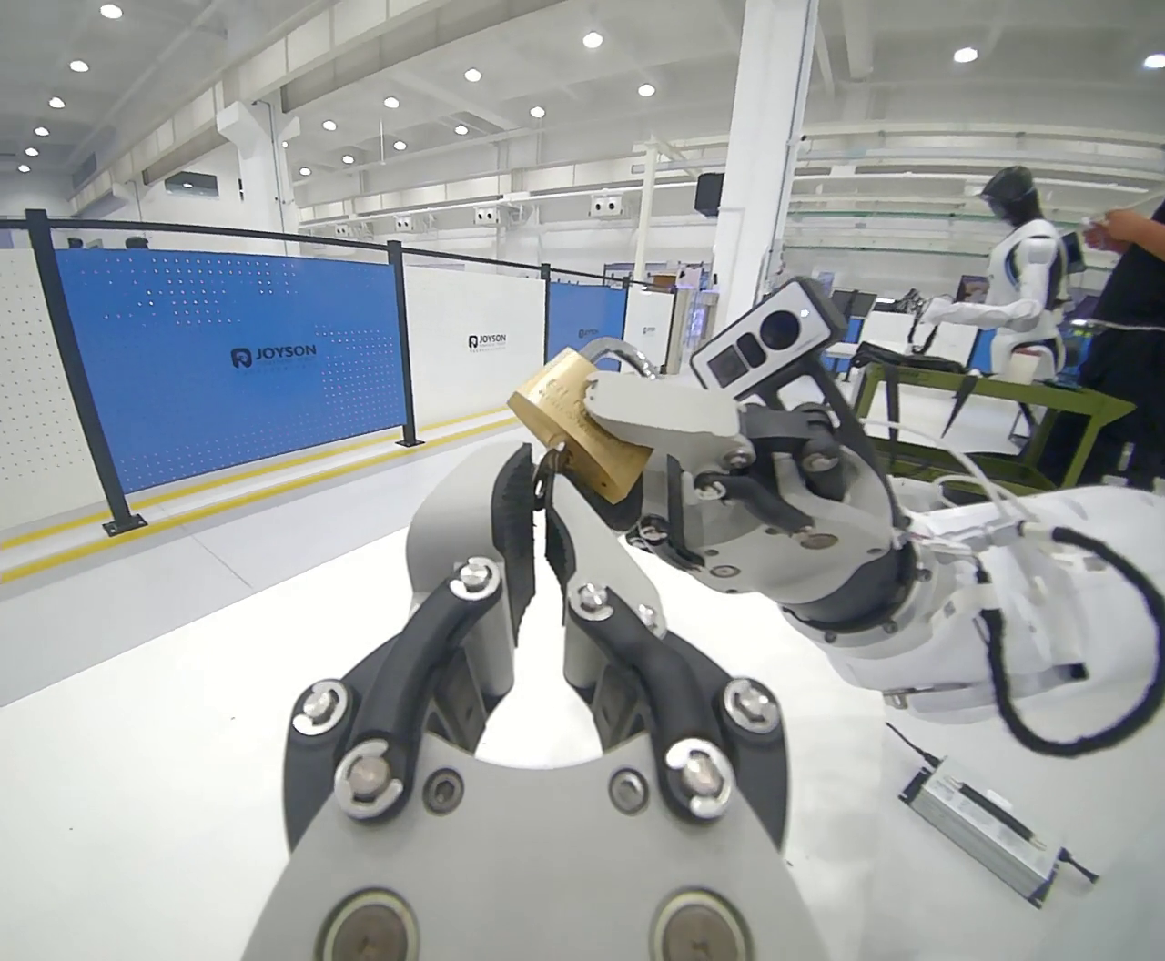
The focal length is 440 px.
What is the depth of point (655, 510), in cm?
16.7
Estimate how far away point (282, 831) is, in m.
0.27
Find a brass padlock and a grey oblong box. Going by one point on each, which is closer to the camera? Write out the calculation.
Brass padlock: at (570, 415), depth ≈ 12.7 cm
Grey oblong box: at (983, 834), depth ≈ 73.6 cm
Comparison: 12.7 < 73.6
Closer to the camera: brass padlock
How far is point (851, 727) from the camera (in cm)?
37.1
